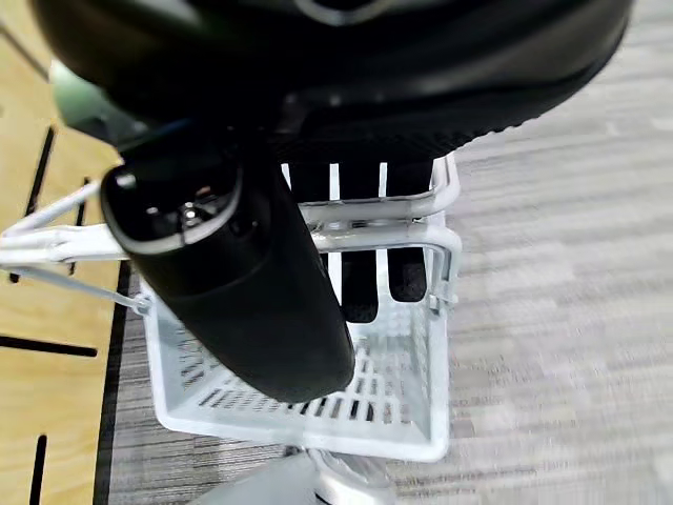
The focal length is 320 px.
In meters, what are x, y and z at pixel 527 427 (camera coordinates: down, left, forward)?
(0.287, -0.334, 0.551)

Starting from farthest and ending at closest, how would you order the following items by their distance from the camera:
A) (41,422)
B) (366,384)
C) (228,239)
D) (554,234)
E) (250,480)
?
(554,234) > (41,422) > (366,384) > (250,480) > (228,239)

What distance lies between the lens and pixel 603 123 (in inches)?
28.63

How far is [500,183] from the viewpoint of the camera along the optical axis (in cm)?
71.7

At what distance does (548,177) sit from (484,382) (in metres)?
0.470

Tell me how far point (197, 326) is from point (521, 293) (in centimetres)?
69.3

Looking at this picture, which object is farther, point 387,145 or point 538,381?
point 538,381

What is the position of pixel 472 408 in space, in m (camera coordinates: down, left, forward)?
(0.265, -0.249, 0.576)

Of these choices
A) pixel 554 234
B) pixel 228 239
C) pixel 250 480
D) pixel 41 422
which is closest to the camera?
pixel 228 239

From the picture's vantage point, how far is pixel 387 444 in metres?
0.291

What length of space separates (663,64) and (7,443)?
4.931 feet

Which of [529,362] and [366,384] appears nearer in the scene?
[366,384]

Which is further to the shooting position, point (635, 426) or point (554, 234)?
point (554, 234)

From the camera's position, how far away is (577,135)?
72.7 cm

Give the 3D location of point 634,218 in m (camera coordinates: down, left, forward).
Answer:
(-0.090, -0.611, 0.644)

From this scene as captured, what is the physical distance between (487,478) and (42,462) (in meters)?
0.713

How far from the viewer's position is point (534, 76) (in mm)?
48

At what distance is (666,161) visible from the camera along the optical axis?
2.212 feet

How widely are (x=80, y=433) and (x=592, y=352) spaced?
0.929 metres

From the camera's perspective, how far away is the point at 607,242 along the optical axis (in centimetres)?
63.7

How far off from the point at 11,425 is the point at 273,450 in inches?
15.82

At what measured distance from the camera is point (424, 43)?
4.3 centimetres

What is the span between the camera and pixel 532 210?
2.244ft
